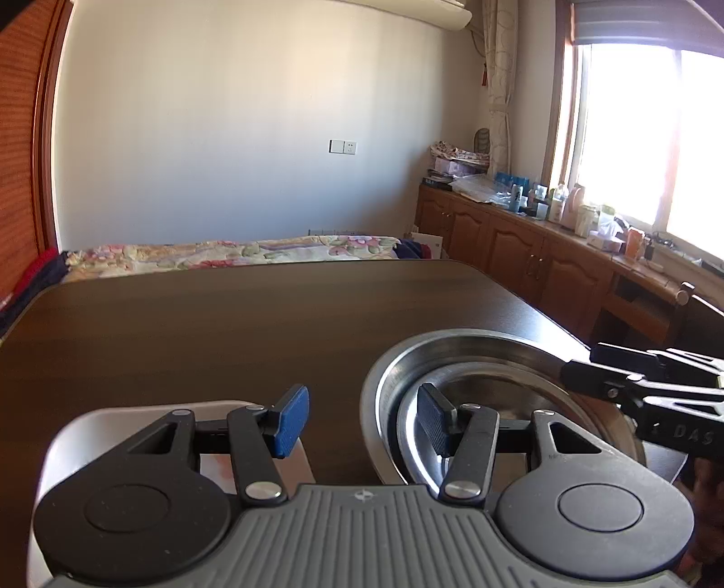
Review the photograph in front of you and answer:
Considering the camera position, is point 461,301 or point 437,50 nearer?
point 461,301

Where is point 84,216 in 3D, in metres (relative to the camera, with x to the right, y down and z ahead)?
(-1.748, -0.606, 1.487)

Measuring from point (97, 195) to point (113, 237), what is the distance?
0.301m

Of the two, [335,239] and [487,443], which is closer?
[487,443]

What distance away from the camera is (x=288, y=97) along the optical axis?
166.4 cm

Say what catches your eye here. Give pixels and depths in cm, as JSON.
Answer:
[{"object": "nested steel bowls", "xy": [457, 362], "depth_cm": 21.0}, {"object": "dark table", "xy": [226, 326], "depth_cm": 30.1}, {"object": "white dish", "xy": [91, 421], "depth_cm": 13.9}]

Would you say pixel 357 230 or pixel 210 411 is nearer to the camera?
pixel 210 411

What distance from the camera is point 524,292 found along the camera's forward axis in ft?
4.742

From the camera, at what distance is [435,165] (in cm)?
207.9

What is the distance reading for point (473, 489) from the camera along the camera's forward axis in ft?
0.194

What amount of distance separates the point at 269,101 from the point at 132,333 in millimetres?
1897

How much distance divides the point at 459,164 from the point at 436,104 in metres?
0.504

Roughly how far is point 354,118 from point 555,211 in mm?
1315

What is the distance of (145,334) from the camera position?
0.886ft

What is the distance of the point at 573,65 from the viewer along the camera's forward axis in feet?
4.200

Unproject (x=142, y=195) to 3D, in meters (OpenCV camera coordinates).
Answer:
(-1.336, -0.712, 1.610)

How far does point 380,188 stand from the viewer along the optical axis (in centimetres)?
214.5

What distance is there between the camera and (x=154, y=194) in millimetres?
1639
